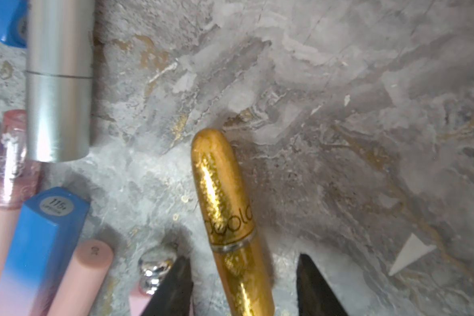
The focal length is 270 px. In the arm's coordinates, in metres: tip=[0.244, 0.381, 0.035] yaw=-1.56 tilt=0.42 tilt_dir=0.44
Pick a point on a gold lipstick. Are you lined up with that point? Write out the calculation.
Gold lipstick: pixel (229, 226)
Going straight down, the gripper lands at: (250, 266)
Offset right in the image ≈ -0.007 m
Offset up in the image ≈ 0.015 m
Image right, in the arm's axes = (cos(yaw), sin(yaw)) = (cos(-1.56), sin(-1.56)) = (0.011, -1.000)
Image up, in the arm's axes = (-sin(yaw), cos(yaw)) = (1.000, 0.011)
Move = offset right * image right + offset up * image up = -0.007 * (0.011, -1.000) + 0.015 * (1.000, 0.011) = (0.015, 0.007) m
Target = tip + move = (0.244, 0.381) + (0.015, 0.007) = (0.259, 0.388) m
Length of the move = sqrt(0.015^2 + 0.007^2) = 0.017 m
Lined up (within 0.02 m)? 0.017 < 0.02, so yes
